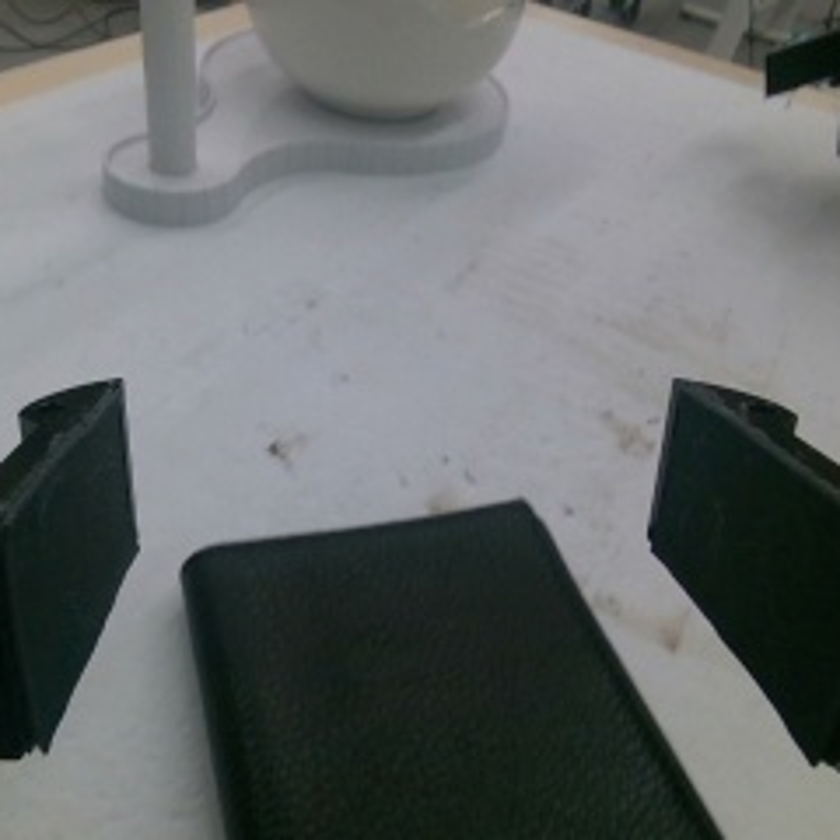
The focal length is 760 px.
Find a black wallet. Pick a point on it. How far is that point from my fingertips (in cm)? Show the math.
Where the fingertips would meet: at (390, 470), depth ≈ 11.4 cm
Black wallet: at (425, 708), depth ≈ 15.6 cm
Forward = object depth − fingertip depth = 15.6 − 11.4 = 4.2 cm
Right of the fingertips ≈ 1.1 cm
Down from the fingertips ≈ 5.2 cm
Distance = √(forward² + right² + down²) = √(4.2² + 1.1² + 5.2²) = 6.8 cm
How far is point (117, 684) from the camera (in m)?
0.172
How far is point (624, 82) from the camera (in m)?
0.500
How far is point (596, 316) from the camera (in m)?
0.299
